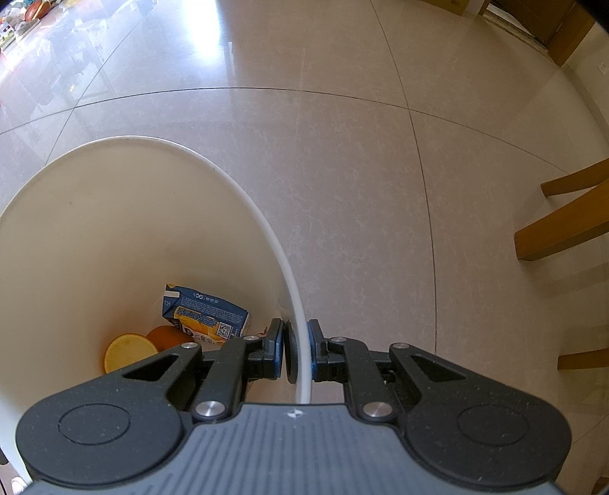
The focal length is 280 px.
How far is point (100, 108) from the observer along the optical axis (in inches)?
16.05

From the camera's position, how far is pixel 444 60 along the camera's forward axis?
21.54 inches

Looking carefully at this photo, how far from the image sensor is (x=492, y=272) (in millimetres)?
414

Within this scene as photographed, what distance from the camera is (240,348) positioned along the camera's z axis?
0.087 meters

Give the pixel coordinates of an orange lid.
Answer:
(129, 350)

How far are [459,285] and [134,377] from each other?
1.448 ft

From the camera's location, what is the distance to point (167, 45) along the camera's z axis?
465 mm

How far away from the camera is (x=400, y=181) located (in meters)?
0.426

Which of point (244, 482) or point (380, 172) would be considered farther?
point (380, 172)

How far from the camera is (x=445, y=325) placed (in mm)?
382

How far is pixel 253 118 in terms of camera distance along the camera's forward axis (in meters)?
0.422

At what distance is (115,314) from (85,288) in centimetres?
3.9

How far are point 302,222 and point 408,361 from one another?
0.326 meters

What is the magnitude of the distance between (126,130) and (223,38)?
317mm

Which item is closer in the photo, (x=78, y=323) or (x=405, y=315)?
(x=78, y=323)

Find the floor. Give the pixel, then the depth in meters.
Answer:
(362, 171), 0.421 meters

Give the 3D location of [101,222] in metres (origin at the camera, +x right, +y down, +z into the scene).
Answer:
(-0.143, -0.028, 0.159)

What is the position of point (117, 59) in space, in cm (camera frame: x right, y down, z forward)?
(-47.7, -51.2, 45.1)

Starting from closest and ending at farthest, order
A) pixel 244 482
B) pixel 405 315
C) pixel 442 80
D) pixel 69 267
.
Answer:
pixel 244 482 < pixel 69 267 < pixel 405 315 < pixel 442 80
